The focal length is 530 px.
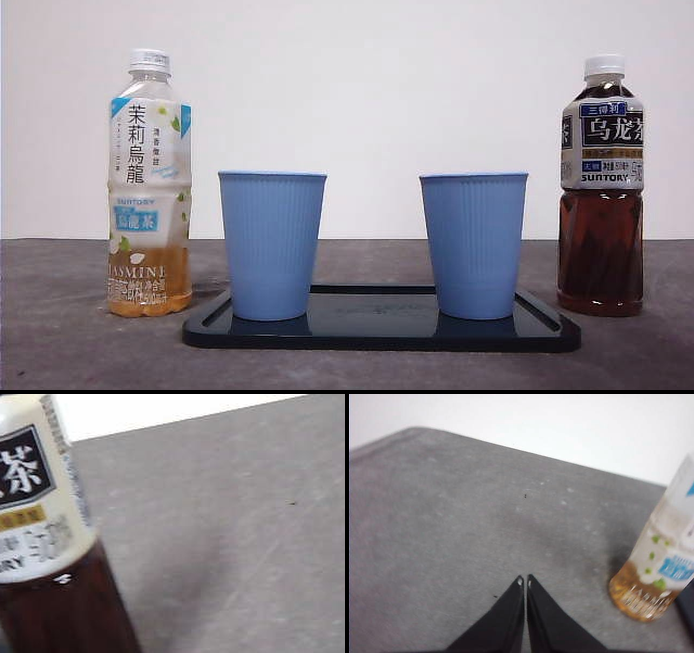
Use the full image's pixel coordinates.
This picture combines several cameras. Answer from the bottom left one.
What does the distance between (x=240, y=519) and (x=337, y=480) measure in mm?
97

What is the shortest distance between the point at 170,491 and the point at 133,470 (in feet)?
0.278

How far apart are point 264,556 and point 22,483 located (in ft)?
0.677

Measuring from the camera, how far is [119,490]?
543mm

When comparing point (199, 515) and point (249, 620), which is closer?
point (249, 620)

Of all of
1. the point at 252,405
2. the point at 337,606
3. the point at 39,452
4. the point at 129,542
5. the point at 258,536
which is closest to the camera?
the point at 39,452

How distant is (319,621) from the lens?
30.9 cm

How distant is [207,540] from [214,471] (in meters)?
0.134

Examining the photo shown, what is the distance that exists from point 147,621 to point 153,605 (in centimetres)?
1.7

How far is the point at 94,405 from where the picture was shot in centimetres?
68.7

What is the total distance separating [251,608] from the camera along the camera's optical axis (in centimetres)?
33.3

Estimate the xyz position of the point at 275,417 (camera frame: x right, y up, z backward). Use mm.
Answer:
(121, 124, -627)

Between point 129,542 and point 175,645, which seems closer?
point 175,645

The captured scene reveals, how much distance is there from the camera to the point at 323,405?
0.629 m

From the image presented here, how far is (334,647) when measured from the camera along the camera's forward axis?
0.288 metres

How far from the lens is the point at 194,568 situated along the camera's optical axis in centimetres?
38.7

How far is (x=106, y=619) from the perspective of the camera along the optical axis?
27.0cm

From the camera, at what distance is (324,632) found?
0.984 ft

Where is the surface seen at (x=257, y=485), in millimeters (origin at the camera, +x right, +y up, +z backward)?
(78, 35, -484)

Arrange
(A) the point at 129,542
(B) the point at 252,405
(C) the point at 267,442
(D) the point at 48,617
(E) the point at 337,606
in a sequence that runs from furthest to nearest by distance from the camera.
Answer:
(B) the point at 252,405, (C) the point at 267,442, (A) the point at 129,542, (E) the point at 337,606, (D) the point at 48,617

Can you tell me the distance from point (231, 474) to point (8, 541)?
31.8 cm

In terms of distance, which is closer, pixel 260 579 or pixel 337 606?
pixel 337 606

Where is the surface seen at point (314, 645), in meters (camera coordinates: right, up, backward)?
(0.080, -0.069, -0.293)
